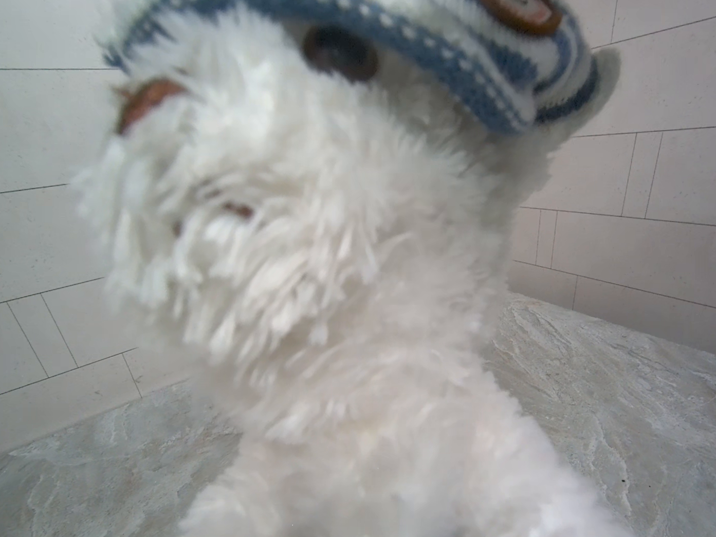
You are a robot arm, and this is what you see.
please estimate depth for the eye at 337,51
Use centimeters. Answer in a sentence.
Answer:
Seen from the camera, the eye at 337,51 lies at a depth of 6 centimeters.
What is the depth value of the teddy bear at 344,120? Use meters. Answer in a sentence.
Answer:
From the lens, the teddy bear at 344,120 is about 0.06 meters away.
